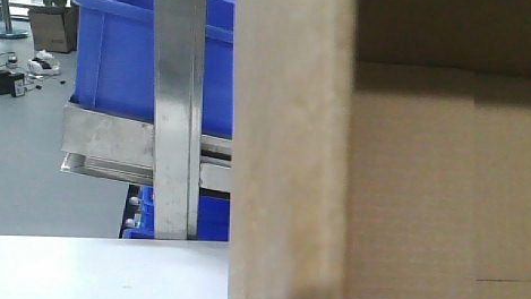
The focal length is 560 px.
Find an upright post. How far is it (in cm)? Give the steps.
Position in the image: (178, 101)
Edges: (155, 113), (202, 113)
Size in pixels = 202 - 155 = 47 px
True size ≈ 6.7 cm
Distance from the camera = focal length · true size / size in pixels = 560 · 6.7 / 47 = 79.8 cm
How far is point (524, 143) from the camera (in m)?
0.345
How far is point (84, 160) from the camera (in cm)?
84.3
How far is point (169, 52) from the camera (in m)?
0.664
